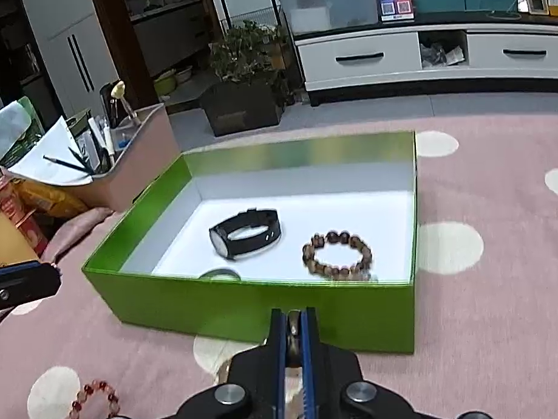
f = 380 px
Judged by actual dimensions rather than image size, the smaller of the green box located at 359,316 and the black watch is the black watch.
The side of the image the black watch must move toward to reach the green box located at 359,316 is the right.
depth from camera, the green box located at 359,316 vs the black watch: closer
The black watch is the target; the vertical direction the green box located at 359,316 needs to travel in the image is up.
